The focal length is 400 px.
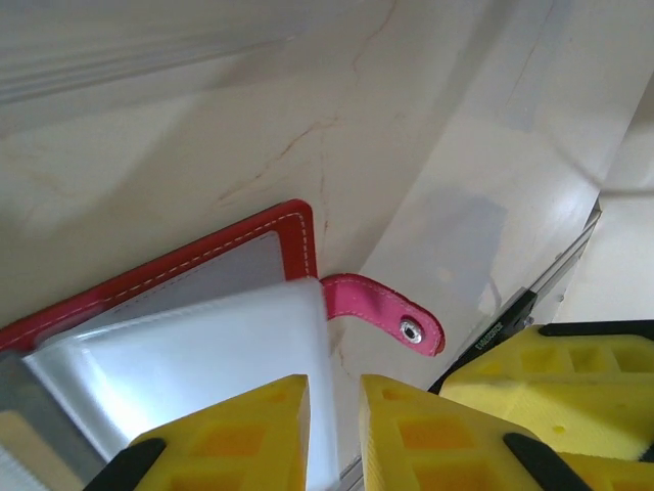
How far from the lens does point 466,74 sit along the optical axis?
15.6 cm

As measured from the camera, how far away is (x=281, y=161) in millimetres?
110

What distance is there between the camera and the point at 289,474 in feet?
0.197

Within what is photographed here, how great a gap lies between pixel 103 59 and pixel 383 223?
112 mm

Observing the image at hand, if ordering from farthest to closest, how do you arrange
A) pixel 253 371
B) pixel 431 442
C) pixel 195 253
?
pixel 253 371 → pixel 195 253 → pixel 431 442

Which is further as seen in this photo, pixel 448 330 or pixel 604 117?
pixel 604 117

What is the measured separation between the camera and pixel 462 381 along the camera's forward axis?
0.117m

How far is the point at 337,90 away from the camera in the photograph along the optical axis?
0.113 metres

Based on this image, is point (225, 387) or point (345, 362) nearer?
point (225, 387)

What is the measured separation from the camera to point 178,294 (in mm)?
96

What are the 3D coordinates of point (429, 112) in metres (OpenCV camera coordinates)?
(0.038, -0.049, 0.149)

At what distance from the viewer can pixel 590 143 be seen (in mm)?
334

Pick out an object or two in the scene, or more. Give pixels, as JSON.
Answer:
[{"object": "whitish clear sleeve", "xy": [194, 358]}]

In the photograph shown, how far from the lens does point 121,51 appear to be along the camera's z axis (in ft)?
0.237

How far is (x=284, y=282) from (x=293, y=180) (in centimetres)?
3.0

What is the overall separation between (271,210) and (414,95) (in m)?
0.068

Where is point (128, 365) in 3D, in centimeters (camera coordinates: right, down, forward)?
(-4.5, 2.8, 9.1)

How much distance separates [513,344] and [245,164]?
0.097 m
